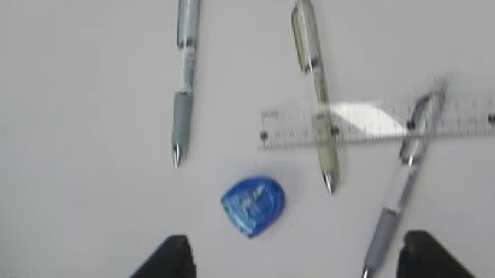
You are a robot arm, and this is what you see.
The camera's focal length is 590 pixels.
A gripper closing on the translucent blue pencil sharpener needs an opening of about 0.04 metres.
